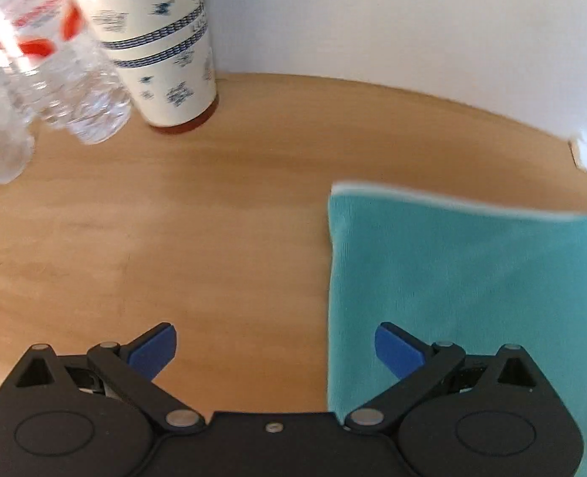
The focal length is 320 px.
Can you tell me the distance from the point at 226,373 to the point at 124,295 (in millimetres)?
87

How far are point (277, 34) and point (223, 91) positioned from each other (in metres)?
0.068

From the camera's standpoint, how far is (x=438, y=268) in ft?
0.630

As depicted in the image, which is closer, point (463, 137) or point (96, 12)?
point (96, 12)

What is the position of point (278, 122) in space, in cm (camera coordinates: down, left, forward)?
(-9.0, 1.1, 23.5)

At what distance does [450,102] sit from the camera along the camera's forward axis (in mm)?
248

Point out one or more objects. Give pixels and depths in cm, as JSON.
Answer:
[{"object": "patterned paper cup", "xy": [162, 39], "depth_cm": 14.9}, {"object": "wooden table", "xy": [200, 221], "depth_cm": 20.7}, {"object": "teal towel", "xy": [470, 293], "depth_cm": 18.6}]

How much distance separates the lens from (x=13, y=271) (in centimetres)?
19.9

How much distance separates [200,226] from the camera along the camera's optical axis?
0.675ft

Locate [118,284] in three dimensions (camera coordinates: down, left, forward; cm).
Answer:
(3.0, 11.9, 19.2)

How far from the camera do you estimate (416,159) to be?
225 millimetres

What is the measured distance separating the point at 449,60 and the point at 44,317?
1.248 ft

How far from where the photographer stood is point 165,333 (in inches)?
4.57

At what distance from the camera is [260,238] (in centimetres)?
20.3

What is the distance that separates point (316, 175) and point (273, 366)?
0.422ft

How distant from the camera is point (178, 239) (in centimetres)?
20.3

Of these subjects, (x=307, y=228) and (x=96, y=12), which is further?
(x=307, y=228)
